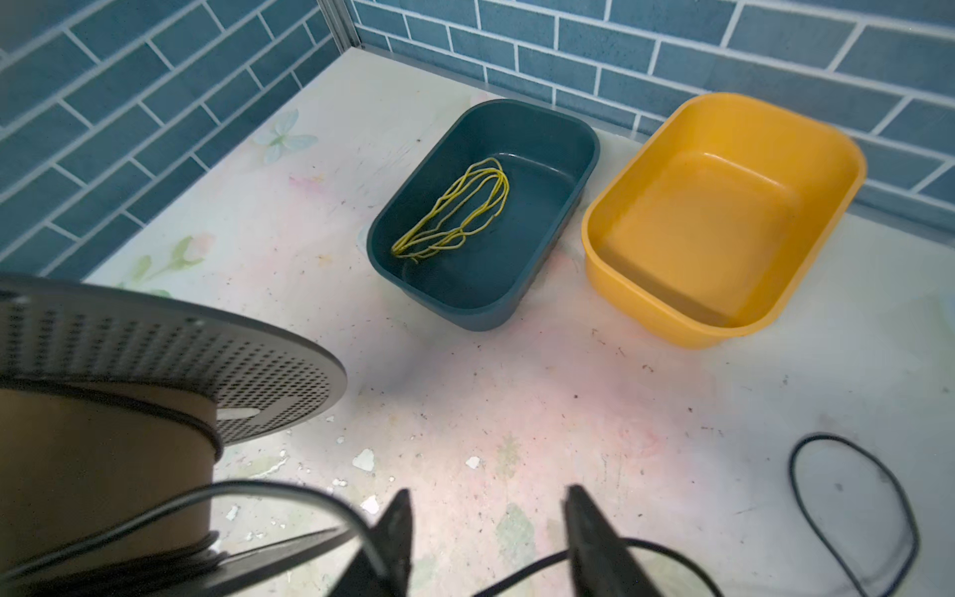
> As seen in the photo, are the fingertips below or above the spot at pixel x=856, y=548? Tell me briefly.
The fingertips appear above the spot at pixel x=856, y=548 in the photo.
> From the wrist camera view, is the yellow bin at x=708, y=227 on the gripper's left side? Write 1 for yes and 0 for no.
0
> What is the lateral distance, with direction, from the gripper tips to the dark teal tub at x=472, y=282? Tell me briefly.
It comes to 0.4 in left.
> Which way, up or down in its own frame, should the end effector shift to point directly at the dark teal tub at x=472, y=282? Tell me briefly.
It's down.
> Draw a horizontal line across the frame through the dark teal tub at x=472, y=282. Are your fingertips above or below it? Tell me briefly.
The fingertips appear below the dark teal tub at x=472, y=282 in the frame.
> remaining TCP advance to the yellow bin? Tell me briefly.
Roughly 11.4 in ahead of the tips.
